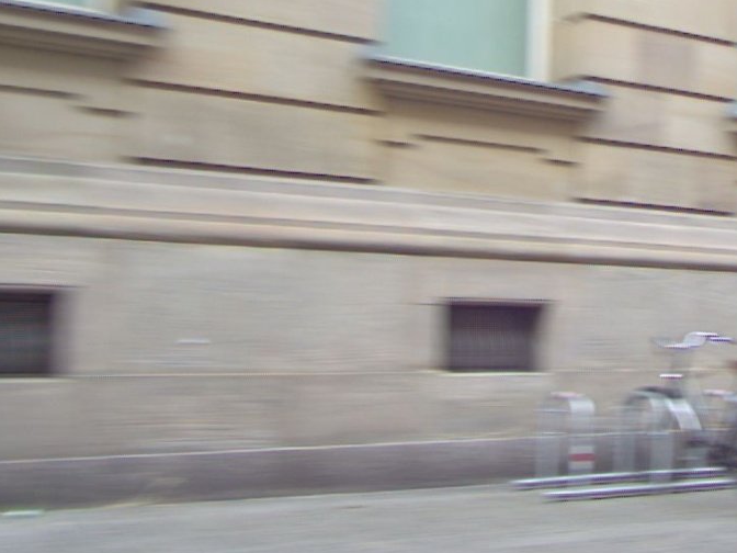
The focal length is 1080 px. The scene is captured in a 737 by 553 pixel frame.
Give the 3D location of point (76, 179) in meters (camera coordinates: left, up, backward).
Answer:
(1.70, 0.54, -6.74)

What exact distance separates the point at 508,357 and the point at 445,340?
1.67ft

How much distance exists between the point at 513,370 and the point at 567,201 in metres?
1.39

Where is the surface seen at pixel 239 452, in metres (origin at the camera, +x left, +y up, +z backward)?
(0.79, -1.07, -6.92)

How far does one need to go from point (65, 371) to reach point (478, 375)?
277 cm

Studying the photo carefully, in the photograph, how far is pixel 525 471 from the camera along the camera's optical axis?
741 centimetres

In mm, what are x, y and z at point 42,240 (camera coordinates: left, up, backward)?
(1835, 187, -6516)

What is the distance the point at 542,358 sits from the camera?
789 centimetres

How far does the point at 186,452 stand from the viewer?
268 inches

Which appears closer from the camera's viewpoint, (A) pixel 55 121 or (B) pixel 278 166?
(A) pixel 55 121

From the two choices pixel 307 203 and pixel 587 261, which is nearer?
pixel 307 203

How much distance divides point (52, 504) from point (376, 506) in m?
1.86

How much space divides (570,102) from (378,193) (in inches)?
69.9

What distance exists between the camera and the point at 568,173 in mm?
8342

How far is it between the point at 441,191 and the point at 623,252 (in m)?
1.54

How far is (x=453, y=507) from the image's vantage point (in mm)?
6642

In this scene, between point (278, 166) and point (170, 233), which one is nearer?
point (170, 233)

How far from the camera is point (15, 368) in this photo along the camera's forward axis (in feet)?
21.7

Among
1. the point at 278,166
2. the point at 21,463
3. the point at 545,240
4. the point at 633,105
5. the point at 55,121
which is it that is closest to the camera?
the point at 21,463

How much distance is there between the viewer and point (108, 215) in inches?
263

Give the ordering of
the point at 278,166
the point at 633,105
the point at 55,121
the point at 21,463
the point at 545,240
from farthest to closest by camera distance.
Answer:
the point at 633,105 > the point at 545,240 > the point at 278,166 > the point at 55,121 > the point at 21,463

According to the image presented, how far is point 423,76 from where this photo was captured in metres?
7.64

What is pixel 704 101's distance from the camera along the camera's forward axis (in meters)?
8.82
